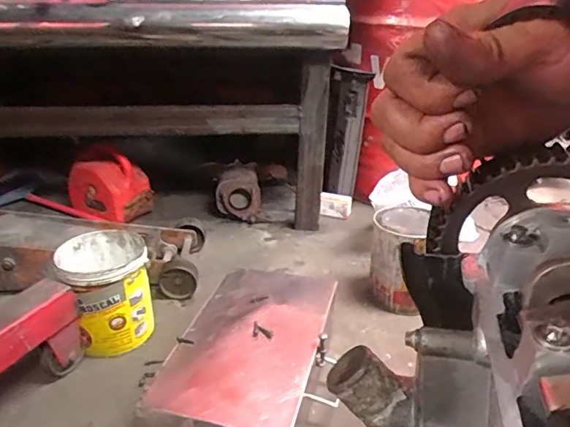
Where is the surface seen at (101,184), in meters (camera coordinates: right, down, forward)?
(-0.538, -0.085, 1.432)

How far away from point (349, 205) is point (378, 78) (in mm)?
399

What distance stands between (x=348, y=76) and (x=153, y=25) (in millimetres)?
592

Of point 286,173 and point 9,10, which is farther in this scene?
point 286,173

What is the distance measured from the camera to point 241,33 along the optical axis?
3.850 feet

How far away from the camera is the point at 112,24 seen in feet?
3.707

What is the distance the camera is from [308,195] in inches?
56.13

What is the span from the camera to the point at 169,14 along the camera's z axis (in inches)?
45.57

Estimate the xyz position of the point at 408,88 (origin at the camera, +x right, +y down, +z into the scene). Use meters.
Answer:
(0.058, -0.059, 0.231)

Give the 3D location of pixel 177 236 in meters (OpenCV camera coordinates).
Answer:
(-0.288, 0.062, 1.311)

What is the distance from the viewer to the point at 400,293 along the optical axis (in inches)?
42.79

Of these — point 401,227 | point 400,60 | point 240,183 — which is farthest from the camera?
point 240,183

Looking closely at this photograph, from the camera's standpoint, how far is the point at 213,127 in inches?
50.32

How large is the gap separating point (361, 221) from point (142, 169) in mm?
699

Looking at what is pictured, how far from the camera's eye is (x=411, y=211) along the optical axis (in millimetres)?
1145

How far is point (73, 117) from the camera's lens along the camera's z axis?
1247 mm

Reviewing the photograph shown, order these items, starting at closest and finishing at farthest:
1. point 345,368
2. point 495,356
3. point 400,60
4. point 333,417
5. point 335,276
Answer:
point 495,356, point 400,60, point 345,368, point 333,417, point 335,276

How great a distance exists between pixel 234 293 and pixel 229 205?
56.3cm

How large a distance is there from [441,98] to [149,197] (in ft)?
4.598

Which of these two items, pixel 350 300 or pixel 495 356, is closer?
pixel 495 356

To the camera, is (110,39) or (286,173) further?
(286,173)

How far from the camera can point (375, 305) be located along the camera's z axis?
3.709 feet

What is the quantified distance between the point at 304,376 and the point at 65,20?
3.102 feet
